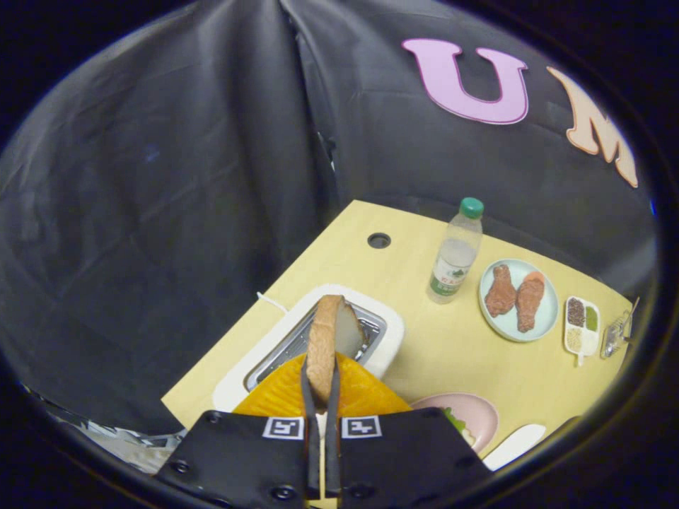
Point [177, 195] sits 43.0 cm from the camera.
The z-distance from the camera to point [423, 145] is 55.3 cm.
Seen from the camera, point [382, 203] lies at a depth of 74.2 cm.
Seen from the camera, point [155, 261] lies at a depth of 43.6 cm.
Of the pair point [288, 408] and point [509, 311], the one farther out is point [509, 311].
